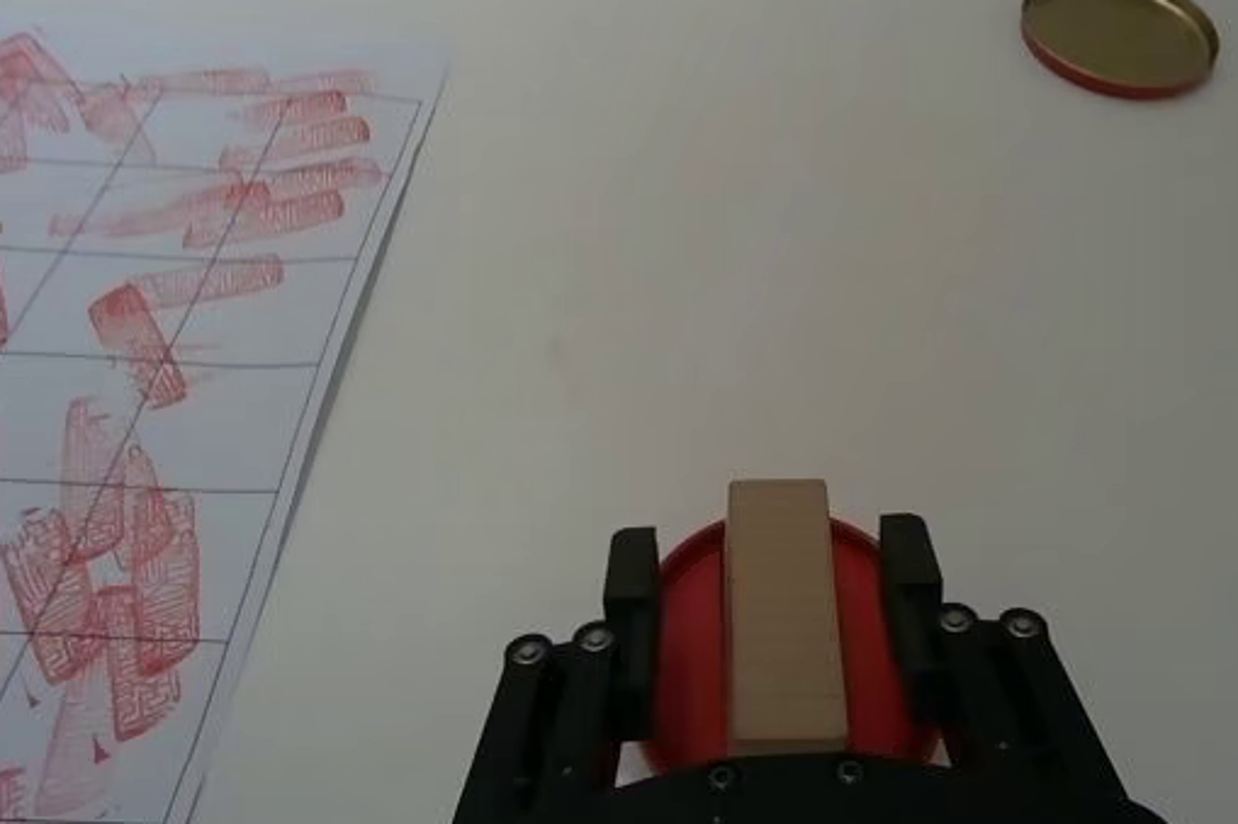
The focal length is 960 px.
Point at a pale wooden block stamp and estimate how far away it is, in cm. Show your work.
Pixel: (777, 640)
Edge pixels: (728, 618), (838, 614)
Size in pixels = sqrt((838 - 728)**2 + (618 - 614)**2) = 110 px
Actual size ~ 1.6 cm
Depth = focal length * actual size / size in pixels = 960 * 1.6 / 110 = 14.0 cm
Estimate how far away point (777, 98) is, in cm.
31.7
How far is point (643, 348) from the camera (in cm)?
26.3
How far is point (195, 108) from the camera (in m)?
0.297
